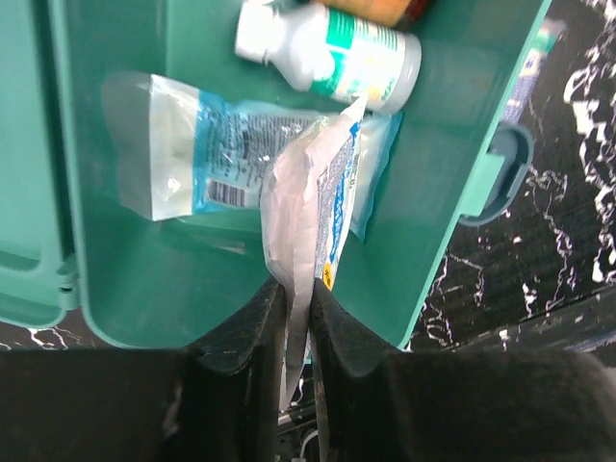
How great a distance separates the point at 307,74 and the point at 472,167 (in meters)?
0.10

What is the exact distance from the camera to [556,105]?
0.27m

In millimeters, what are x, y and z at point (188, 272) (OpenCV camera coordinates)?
(-71, 25, 239)

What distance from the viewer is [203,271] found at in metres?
0.24

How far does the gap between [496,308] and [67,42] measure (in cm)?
37.6

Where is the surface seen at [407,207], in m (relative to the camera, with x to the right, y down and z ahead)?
(0.058, -0.014, 0.204)

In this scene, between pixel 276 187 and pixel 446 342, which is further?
pixel 446 342

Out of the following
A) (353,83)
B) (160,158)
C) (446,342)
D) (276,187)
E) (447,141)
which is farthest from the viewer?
(446,342)

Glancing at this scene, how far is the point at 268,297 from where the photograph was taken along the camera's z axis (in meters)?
0.11

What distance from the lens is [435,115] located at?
0.18 metres

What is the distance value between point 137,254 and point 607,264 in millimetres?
396

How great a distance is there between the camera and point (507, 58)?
0.14 metres

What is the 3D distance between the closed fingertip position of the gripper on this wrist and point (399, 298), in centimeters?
7.6

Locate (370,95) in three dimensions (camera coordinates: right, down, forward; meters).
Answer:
(0.039, -0.077, 0.210)

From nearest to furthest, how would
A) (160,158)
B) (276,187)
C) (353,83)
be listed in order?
(276,187) → (353,83) → (160,158)

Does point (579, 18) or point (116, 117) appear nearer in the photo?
point (116, 117)

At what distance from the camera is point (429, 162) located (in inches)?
7.26

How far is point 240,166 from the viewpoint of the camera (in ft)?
0.81

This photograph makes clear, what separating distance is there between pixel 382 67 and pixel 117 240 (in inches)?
6.56

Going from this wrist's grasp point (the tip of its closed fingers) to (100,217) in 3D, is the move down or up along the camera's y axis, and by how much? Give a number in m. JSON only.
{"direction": "up", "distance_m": 0.026}

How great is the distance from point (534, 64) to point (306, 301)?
0.23 meters

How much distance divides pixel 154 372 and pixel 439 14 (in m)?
0.22

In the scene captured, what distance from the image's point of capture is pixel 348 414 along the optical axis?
0.05 metres

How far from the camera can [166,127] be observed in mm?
225

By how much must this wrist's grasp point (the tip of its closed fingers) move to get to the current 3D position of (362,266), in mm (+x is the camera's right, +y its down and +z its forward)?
(43, 3, 106)

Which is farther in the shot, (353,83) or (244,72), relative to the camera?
(244,72)

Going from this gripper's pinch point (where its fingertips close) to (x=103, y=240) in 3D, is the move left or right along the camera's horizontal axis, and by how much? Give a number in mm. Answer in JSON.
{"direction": "left", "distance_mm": 90}
